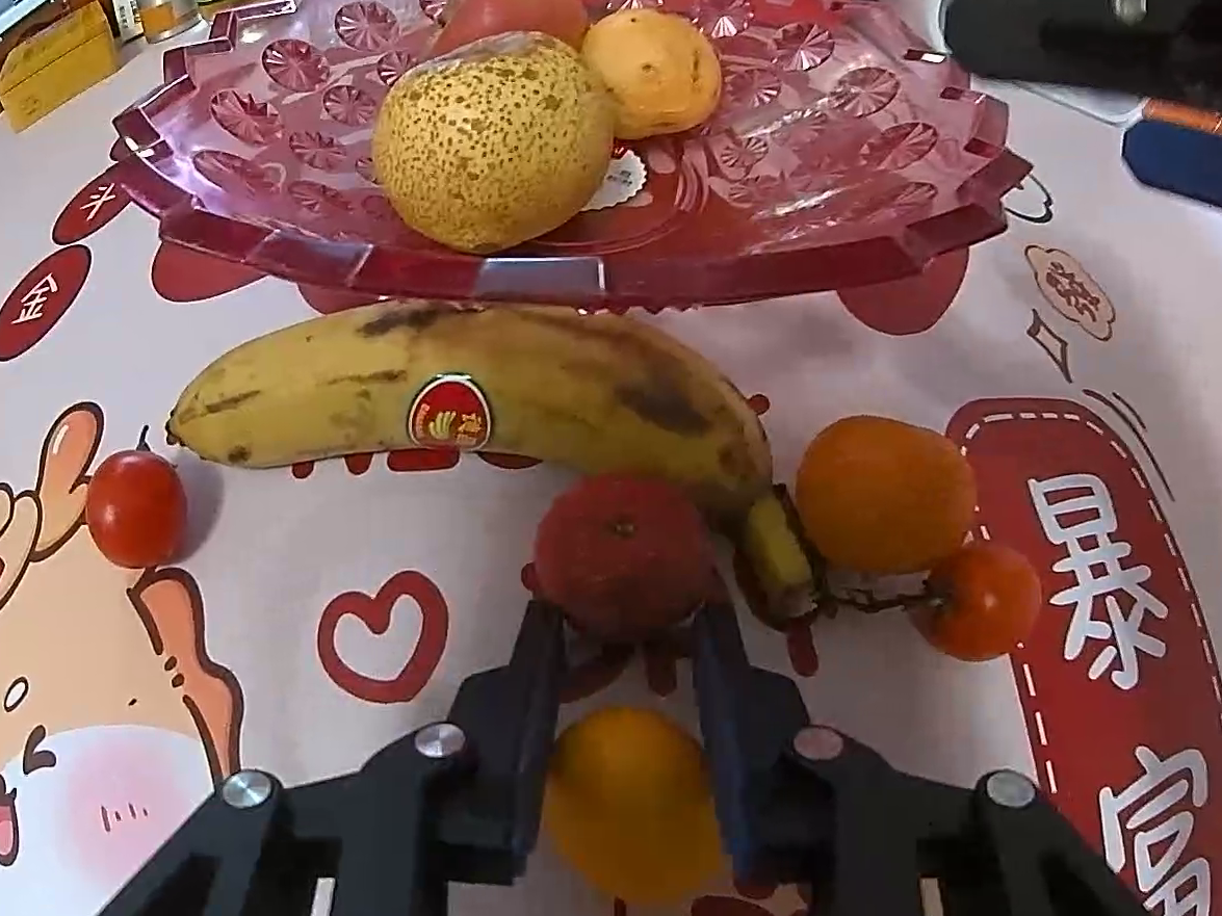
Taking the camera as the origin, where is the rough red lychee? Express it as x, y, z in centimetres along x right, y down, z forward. (0.1, 1.6, 11.3)
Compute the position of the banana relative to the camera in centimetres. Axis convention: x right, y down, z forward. (-3.1, -1.5, 12.9)
